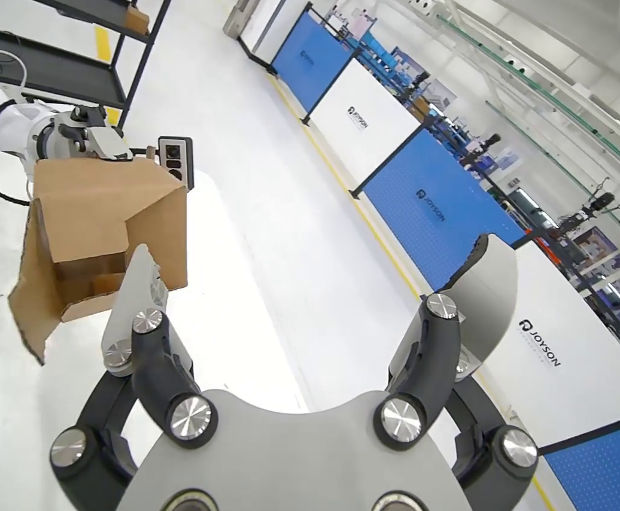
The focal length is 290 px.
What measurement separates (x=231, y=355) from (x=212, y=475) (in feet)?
1.74

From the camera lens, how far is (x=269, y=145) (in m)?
2.61

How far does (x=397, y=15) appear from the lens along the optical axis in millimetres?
4431

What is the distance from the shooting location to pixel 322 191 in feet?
8.94

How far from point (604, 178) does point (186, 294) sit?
5.29 m

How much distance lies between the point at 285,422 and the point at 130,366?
5.0 cm

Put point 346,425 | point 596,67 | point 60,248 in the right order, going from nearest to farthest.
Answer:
point 346,425 → point 60,248 → point 596,67

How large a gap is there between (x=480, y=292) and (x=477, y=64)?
5.60 meters

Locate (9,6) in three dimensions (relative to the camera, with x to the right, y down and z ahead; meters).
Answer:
(-1.970, -1.603, 1.585)

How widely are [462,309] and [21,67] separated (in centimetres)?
180.3

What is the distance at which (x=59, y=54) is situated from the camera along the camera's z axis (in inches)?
49.96

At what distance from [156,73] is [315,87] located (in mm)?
1686

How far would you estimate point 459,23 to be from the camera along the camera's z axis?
411.4 centimetres

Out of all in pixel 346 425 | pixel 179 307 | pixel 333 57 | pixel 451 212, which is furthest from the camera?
pixel 333 57

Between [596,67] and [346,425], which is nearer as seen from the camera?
[346,425]

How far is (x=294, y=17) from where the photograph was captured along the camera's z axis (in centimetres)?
296.2

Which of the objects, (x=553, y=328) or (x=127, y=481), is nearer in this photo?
(x=127, y=481)

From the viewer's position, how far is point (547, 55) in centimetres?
370.7

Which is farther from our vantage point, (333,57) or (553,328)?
(333,57)

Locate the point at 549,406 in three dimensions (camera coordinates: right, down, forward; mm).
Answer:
(1790, 1142, 2187)

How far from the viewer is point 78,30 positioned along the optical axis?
6.190 feet

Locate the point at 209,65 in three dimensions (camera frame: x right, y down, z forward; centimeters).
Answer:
(-107.0, -195.2, 282.0)

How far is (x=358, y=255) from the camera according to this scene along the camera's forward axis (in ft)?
7.97
